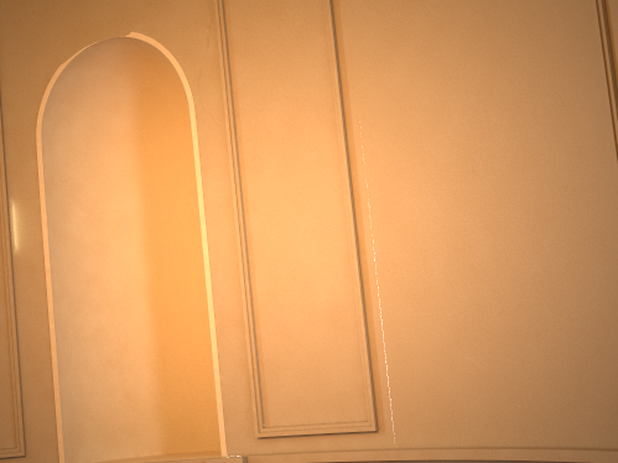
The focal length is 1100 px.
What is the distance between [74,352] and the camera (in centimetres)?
593

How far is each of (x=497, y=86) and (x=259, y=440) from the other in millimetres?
2095

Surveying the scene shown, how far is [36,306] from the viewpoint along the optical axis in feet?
19.2

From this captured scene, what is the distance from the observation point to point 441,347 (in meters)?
4.68

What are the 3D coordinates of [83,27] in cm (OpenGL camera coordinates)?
(-123, 111, -595)

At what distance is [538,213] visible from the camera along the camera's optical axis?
167 inches

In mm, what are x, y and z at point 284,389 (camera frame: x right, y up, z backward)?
(-120, -761, -5276)

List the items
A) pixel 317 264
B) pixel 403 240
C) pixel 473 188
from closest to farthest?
1. pixel 473 188
2. pixel 403 240
3. pixel 317 264

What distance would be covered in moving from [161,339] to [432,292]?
6.50 feet

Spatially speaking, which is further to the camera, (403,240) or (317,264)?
(317,264)

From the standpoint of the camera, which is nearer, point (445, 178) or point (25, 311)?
point (445, 178)

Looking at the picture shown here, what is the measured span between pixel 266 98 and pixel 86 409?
1976 millimetres

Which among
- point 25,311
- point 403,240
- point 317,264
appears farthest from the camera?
point 25,311

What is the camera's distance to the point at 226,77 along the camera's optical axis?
555 centimetres

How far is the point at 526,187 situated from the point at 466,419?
1012mm

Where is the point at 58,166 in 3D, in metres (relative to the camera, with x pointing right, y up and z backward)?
(-1.39, 0.36, -6.05)

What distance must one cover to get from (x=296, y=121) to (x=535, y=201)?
147 cm

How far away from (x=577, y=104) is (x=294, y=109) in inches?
65.9

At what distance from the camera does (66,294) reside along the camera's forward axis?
19.5 feet

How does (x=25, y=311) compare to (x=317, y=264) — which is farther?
(x=25, y=311)

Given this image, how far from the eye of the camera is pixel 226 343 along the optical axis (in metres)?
5.47

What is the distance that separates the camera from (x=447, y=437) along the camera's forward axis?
4.65m

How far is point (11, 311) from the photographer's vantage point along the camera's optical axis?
584 cm
